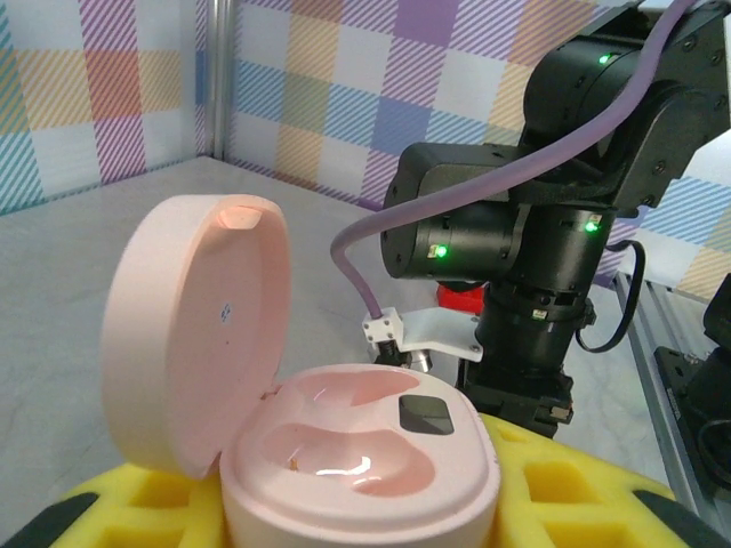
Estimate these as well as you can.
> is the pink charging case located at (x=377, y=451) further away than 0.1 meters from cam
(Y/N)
N
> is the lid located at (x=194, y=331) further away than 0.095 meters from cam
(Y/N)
N
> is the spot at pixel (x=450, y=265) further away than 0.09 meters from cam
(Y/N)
Y
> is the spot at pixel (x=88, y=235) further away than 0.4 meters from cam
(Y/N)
Y
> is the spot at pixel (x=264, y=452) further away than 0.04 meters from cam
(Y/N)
Y
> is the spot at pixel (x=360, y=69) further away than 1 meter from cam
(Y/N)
N
